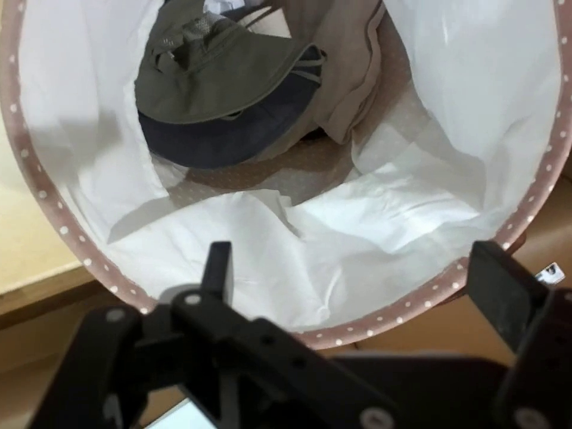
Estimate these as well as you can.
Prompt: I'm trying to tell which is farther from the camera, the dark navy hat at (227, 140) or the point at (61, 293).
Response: the point at (61, 293)

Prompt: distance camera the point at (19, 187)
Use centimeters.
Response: 72.6 cm

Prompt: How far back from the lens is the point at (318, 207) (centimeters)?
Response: 37.2 cm

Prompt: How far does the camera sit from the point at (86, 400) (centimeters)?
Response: 7.9 cm

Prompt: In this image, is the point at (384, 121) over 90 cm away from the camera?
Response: no

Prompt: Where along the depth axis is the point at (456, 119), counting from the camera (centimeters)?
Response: 40.6 cm

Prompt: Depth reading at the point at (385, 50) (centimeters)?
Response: 59.8 cm

